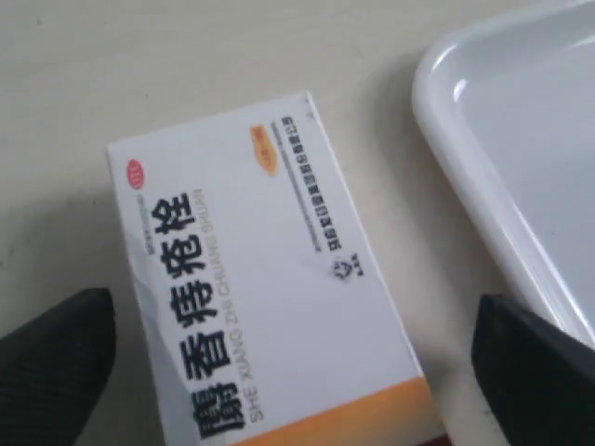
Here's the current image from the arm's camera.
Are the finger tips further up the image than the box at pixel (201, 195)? no
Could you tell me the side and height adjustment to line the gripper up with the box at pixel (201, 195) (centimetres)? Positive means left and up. [2.3, 3.7]
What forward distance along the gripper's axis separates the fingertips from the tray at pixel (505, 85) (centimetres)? 6.7
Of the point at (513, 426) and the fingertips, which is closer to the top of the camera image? the fingertips
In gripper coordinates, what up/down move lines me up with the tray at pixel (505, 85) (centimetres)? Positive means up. 5.3
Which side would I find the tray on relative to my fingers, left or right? right
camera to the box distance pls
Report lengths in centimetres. 10.4
